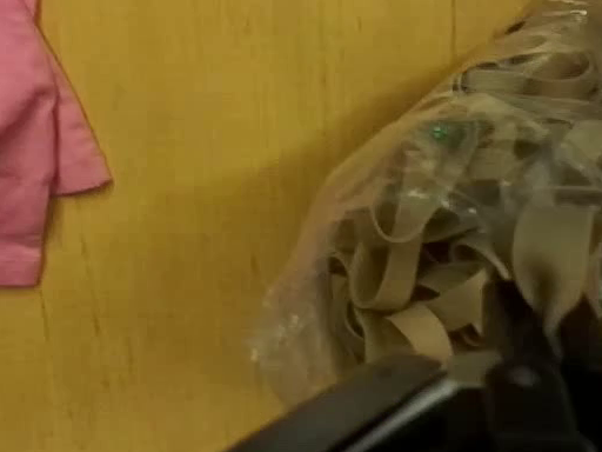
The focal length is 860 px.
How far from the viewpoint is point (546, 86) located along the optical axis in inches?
12.28

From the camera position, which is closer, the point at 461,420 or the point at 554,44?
the point at 461,420

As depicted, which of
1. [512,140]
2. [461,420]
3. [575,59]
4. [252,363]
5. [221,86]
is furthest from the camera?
[252,363]

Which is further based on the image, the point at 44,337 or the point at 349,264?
the point at 44,337

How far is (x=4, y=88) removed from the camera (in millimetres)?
439

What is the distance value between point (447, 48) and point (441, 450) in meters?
0.321

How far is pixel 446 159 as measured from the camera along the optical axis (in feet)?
0.862

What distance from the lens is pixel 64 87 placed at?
0.458 metres

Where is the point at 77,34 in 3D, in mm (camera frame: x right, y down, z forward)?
(-111, -96, 452)

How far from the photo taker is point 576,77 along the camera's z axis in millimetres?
314

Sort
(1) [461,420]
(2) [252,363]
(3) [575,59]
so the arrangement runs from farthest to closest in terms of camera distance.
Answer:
(2) [252,363]
(3) [575,59]
(1) [461,420]

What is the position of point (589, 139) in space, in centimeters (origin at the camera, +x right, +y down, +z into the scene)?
(9.1, -2.7, 26.6)

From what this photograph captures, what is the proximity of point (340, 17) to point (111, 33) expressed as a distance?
117 mm

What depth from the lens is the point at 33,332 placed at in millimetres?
514

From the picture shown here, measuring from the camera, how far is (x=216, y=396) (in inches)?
19.84

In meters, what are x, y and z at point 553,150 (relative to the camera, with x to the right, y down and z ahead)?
(0.078, -0.024, 0.261)

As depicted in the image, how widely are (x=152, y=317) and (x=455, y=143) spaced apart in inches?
10.88

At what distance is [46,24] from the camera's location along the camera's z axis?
1.489 feet

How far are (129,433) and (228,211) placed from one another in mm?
158

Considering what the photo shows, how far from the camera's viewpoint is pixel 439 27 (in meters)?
0.413

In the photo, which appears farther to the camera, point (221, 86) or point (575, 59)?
point (221, 86)

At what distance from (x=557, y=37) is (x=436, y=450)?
9.98 inches

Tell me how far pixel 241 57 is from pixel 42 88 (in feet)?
0.331
